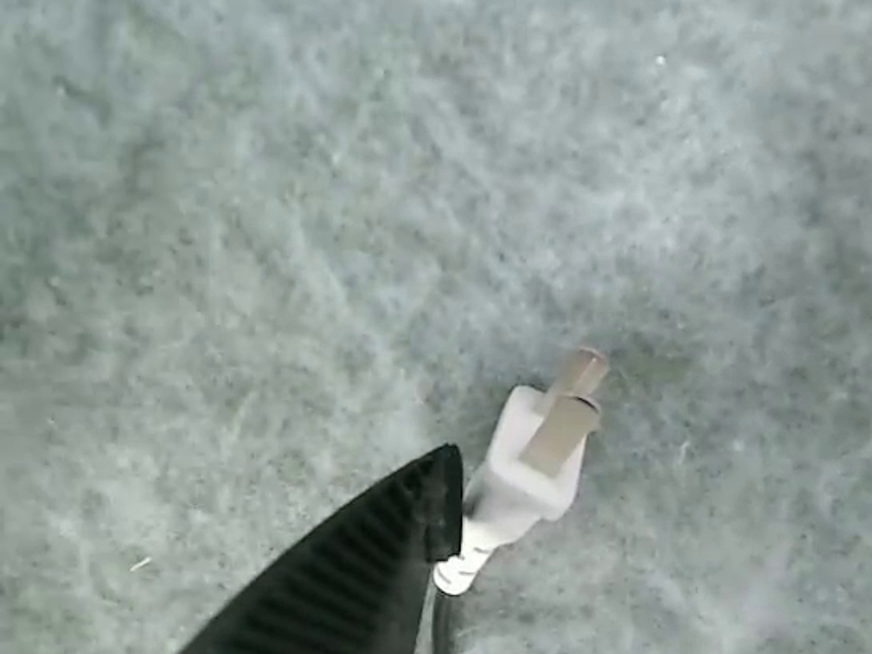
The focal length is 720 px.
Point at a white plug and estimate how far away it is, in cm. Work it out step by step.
Position in the image: (524, 485)
Edges: (486, 457), (575, 497)
Span in pixels = sqrt((575 - 486)**2 + (497 - 457)**2) = 98 px
Actual span ~ 1.6 cm
Distance = focal length * actual span / span in pixels = 720 * 1.6 / 98 = 11.8 cm
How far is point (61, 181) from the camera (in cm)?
11.0
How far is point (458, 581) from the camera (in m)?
0.137
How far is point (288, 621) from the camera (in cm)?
8.8
